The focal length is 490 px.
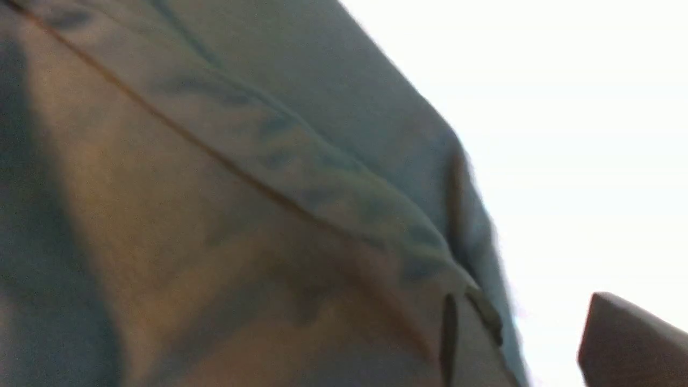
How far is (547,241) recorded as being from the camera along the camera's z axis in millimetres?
186

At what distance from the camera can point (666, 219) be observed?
19.6cm

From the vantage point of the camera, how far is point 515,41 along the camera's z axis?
0.185m

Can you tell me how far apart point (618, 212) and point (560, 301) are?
0.043 meters

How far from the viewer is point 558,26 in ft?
0.618

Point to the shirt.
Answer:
[215, 215]

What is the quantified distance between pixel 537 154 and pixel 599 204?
32mm

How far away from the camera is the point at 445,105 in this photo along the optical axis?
0.587ft

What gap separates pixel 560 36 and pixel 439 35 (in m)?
0.049

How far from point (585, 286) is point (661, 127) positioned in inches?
2.83

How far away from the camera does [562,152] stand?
0.616 feet

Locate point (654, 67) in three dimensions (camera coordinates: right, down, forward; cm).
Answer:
(12.1, -5.4, 19.6)

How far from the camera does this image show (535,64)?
0.186 m

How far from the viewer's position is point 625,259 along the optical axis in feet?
0.631

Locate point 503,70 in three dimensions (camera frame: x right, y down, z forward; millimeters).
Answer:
(56, -50, 184)
